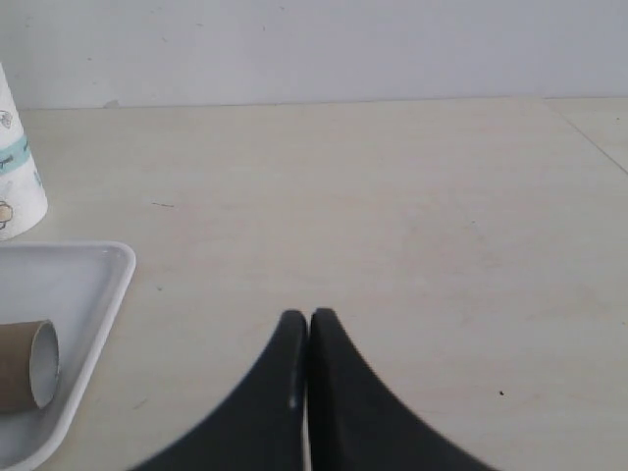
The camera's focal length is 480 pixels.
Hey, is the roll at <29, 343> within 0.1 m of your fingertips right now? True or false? false
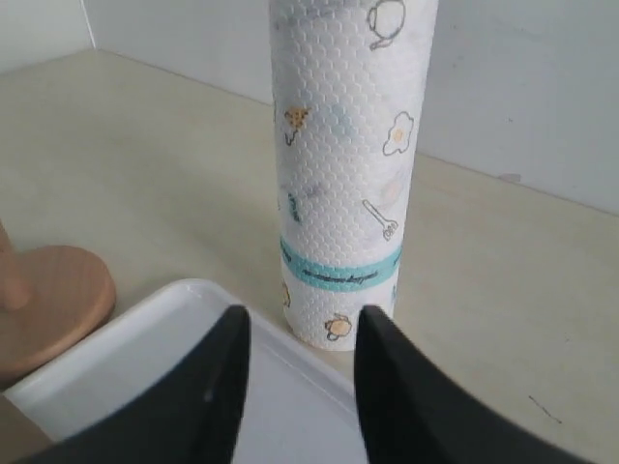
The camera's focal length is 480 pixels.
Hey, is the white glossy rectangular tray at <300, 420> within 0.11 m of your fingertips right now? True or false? false
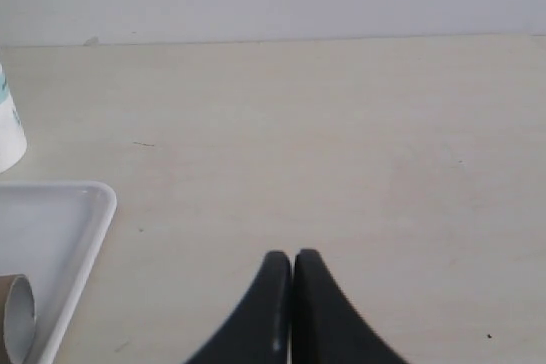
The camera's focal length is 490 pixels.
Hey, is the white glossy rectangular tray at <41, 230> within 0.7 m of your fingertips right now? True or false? true
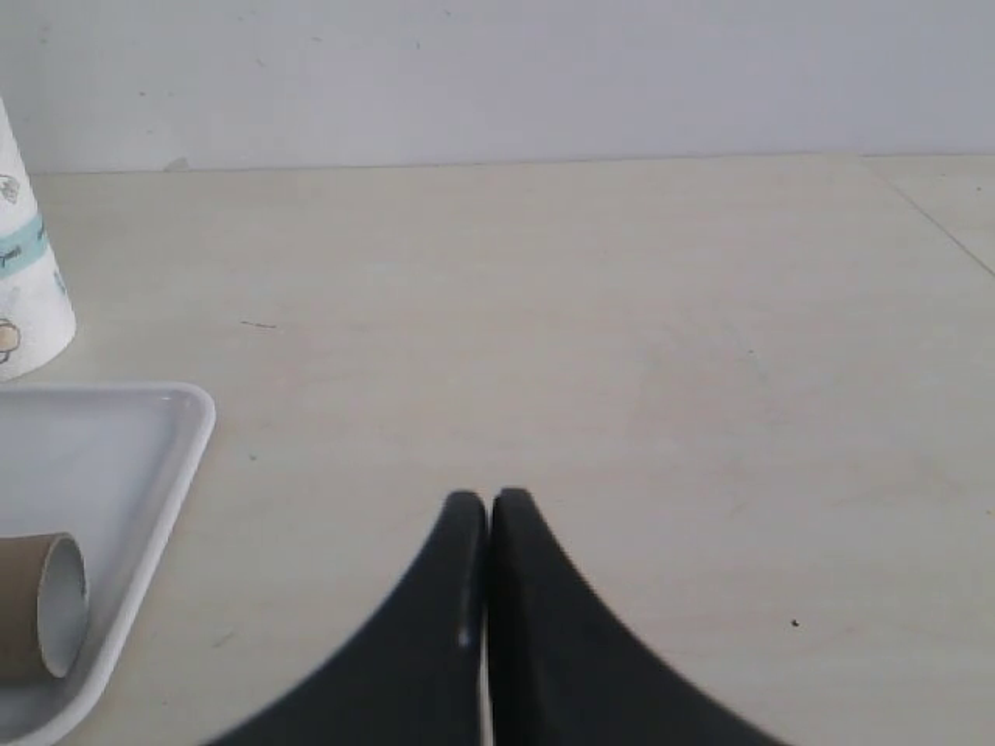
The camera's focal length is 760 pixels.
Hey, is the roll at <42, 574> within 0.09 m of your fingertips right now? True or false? false
